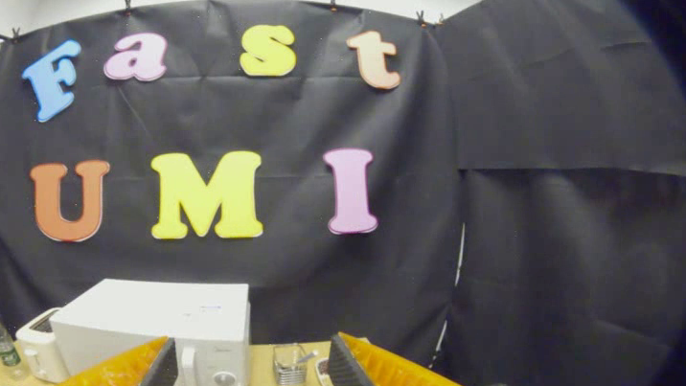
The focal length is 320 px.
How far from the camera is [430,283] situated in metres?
1.119

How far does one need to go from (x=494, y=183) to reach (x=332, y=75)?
0.725 m

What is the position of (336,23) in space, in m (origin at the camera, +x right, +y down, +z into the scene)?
(0.040, -0.785, 1.090)

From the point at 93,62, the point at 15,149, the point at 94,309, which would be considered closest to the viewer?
the point at 94,309

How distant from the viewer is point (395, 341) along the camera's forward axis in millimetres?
1077

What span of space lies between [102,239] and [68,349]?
50.0cm

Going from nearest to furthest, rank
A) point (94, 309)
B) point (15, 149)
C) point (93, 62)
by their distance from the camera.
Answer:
point (94, 309), point (15, 149), point (93, 62)

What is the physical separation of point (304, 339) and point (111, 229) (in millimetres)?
798

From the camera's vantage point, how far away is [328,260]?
998mm

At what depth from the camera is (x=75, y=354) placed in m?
0.363

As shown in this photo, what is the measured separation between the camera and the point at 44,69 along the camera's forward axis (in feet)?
2.048

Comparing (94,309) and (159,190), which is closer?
(94,309)

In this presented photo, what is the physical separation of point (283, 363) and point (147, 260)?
580mm

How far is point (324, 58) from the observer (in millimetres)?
1056

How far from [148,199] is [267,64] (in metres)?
0.671

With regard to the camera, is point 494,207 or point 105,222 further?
point 494,207

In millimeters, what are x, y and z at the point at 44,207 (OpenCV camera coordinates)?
(-964, 25, 653)

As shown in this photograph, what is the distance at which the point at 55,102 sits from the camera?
66.3 centimetres

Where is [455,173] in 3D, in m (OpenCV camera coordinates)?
(0.460, -0.093, 1.177)

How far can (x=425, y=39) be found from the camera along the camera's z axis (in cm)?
120.5

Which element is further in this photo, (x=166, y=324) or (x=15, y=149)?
(x=15, y=149)

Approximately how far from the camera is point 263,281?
0.931m

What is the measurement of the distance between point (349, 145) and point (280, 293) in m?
0.611
